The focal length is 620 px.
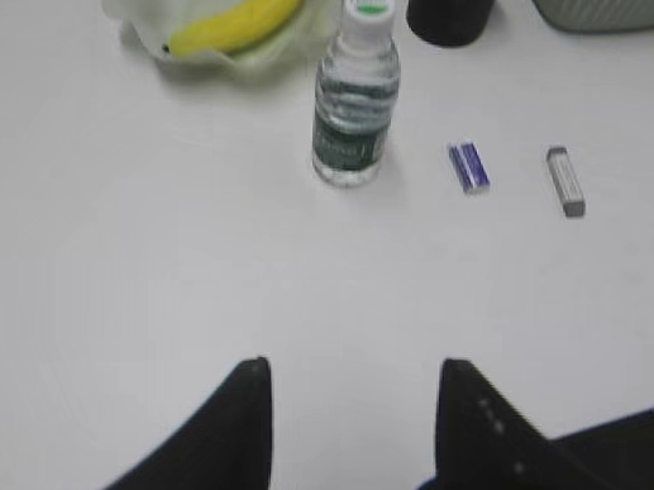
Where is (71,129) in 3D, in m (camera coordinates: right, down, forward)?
(-0.210, -0.095, 0.518)

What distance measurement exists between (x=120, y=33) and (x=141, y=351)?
302 millimetres

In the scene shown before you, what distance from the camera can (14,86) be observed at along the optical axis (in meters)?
0.535

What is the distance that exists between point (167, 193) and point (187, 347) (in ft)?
0.425

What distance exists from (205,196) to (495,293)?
0.780ft

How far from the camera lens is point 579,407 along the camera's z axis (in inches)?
17.16

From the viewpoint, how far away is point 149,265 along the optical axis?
0.466 m

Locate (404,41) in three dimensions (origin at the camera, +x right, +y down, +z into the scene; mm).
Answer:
(73, -192, 585)

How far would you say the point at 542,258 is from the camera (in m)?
0.488

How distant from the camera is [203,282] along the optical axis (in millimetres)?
462

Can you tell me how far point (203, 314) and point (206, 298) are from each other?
0.013 m

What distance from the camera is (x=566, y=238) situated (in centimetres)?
49.7

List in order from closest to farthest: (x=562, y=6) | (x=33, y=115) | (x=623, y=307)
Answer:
1. (x=623, y=307)
2. (x=33, y=115)
3. (x=562, y=6)

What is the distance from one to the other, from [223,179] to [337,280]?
0.416 feet

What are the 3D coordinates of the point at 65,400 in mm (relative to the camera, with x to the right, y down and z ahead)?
(-172, 102, 418)

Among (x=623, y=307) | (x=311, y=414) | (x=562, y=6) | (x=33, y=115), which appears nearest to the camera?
(x=311, y=414)

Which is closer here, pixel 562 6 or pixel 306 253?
pixel 306 253

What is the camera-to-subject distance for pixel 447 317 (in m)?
0.461

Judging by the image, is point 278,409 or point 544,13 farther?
point 544,13

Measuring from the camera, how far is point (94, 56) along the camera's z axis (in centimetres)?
55.5

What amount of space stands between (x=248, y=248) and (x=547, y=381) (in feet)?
0.783

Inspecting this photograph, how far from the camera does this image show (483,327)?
0.459 m

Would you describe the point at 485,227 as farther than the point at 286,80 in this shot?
No
